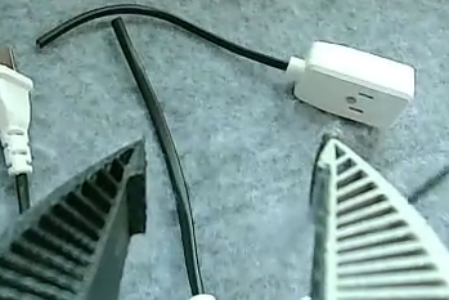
Tell me how long the white connector near [349, 83] is, end to end. -> 0.06 m.
Depth to the white connector near [349, 83], please. -> 0.27 m.
